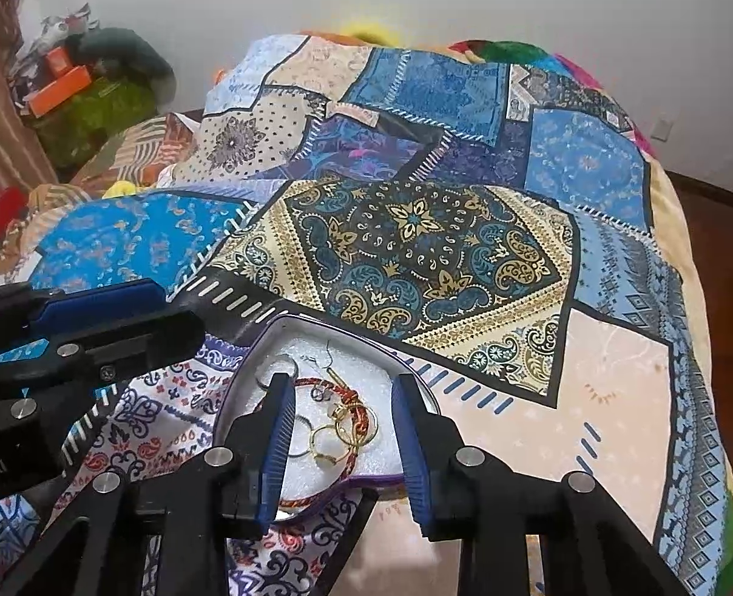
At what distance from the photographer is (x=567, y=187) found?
438 millimetres

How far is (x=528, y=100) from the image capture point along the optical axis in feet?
1.667

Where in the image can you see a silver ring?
(302, 439)

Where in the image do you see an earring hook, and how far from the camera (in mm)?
(328, 357), 180 mm

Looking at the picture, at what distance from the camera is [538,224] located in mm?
255

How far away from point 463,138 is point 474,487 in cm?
51.0

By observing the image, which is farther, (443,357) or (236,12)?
(236,12)

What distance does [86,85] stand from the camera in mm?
966

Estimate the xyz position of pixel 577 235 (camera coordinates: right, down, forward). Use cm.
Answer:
(16.5, -4.8, 25.5)

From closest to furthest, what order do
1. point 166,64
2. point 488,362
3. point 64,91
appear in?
1. point 488,362
2. point 64,91
3. point 166,64

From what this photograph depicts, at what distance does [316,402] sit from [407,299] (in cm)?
9.3

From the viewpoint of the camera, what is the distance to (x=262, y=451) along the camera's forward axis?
79 mm

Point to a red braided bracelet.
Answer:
(363,416)

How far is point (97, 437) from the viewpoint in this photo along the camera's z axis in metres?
0.175

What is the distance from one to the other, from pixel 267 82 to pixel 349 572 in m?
0.632

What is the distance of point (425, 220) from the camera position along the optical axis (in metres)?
0.250

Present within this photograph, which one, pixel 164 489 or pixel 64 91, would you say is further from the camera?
pixel 64 91

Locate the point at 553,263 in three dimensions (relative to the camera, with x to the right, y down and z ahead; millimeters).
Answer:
(130, -23, 237)

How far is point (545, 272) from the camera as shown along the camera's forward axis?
23.5 centimetres

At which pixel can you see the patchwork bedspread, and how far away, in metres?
(442, 232), 0.245 metres

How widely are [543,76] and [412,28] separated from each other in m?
0.823
